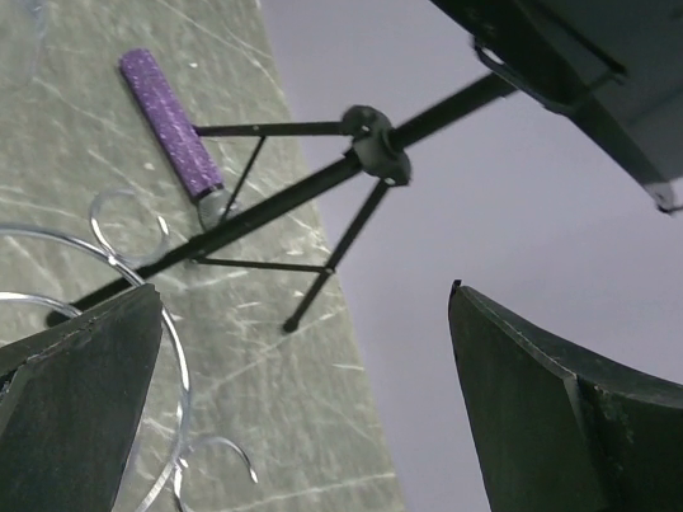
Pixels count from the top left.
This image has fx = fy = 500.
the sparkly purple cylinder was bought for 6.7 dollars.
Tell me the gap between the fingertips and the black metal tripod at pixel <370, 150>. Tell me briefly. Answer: 23.9 centimetres.
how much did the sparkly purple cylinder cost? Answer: it cost 6.7 dollars.
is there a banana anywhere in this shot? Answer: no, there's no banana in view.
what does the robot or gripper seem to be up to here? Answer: it seems to be reaching toward some items on a marbled surface, though the exact task isn't clear.
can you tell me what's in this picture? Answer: a black tripod-like stand, a sparkly purple cylindrical item and some curved shiny metal wire are on a grey-green marbled surface next to a plain pale wall or panel, with dark gripper fingers at the bottom.
